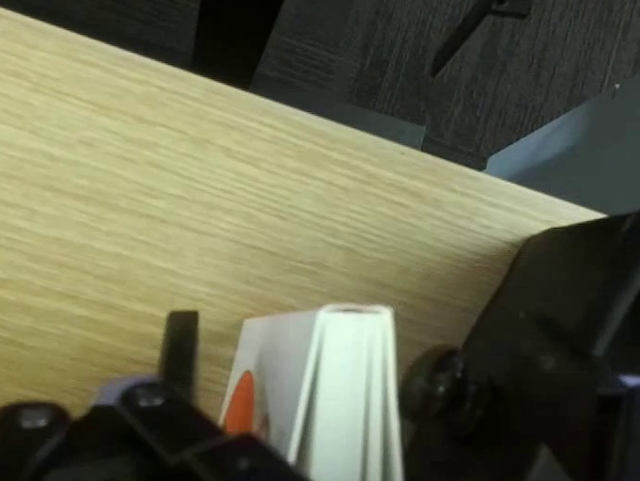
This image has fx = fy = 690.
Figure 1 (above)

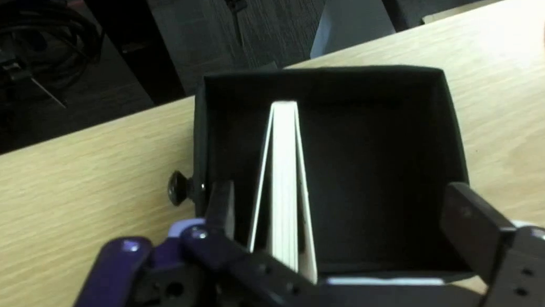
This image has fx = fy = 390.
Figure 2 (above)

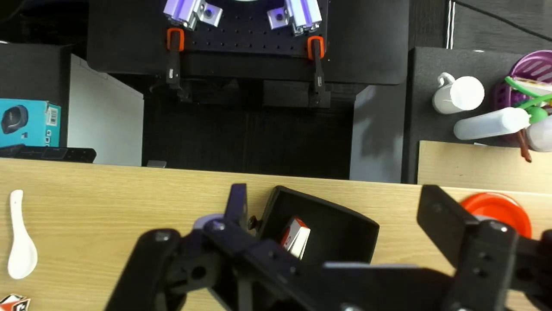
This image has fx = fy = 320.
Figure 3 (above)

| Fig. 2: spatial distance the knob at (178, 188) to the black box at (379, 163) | 15 cm. |
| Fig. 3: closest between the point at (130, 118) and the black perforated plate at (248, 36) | The black perforated plate at (248, 36). |
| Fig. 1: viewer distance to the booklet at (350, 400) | 15 cm. |
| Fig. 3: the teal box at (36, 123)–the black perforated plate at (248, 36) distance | 51 cm. |
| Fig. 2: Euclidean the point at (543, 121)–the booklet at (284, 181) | 25 cm. |
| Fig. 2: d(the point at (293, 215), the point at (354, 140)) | 13 cm. |
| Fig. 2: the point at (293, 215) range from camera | 19 cm. |
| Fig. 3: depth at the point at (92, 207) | 52 cm. |
